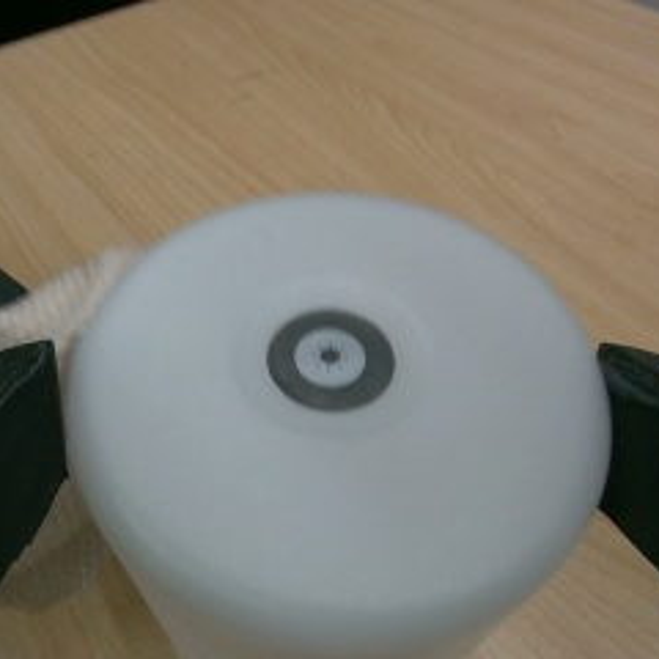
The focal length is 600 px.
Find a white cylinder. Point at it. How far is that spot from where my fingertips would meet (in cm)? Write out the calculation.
Where the fingertips would meet: at (315, 363), depth: about 11.2 cm
White cylinder: at (339, 407), depth: about 8.7 cm
Ahead = object depth - fingertip depth = 8.7 - 11.2 = -2.5 cm
Right of the fingertips: about 0.1 cm
Down from the fingertips: about 0.5 cm
Straight-line distance = sqrt(ahead^2 + right^2 + down^2) = sqrt((-2.5)^2 + 0.1^2 + 0.5^2) = 2.6 cm
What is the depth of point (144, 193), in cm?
31.3
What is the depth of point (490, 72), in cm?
38.0
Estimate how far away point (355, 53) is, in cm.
40.2
